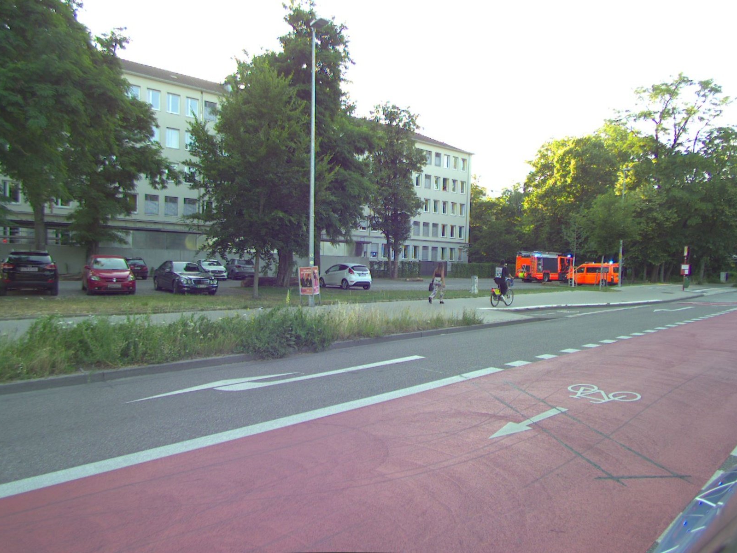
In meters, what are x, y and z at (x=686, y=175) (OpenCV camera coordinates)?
(30.72, -9.40, 46.08)

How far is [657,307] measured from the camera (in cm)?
1959

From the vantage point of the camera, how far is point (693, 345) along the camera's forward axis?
9661 millimetres

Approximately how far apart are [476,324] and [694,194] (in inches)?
1757

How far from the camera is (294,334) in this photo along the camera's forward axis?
8556 mm

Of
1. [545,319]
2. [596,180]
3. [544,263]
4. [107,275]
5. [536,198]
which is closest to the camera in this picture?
[545,319]

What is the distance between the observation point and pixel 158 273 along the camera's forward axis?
21.0 m

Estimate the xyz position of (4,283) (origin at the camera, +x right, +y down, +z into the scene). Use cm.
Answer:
(-1278, 25, 1538)

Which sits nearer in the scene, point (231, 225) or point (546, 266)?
point (231, 225)

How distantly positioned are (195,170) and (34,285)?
23.5 feet

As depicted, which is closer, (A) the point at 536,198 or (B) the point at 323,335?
(B) the point at 323,335

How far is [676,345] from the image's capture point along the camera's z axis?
9.61 m

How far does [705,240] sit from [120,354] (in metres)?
57.6

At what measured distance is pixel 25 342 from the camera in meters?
6.40

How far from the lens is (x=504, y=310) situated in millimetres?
15663

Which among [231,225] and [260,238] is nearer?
[260,238]

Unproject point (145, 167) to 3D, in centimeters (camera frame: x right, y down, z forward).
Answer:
(-1587, -742, 3164)

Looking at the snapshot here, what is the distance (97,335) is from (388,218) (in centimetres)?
3862

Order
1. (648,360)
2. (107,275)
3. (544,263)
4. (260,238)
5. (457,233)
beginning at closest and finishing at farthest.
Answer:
(648,360) < (260,238) < (107,275) < (544,263) < (457,233)

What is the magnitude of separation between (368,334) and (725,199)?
51759 millimetres

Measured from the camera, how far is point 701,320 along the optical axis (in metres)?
14.9

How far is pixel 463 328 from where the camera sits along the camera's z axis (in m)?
11.9

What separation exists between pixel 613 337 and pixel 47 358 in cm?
1120
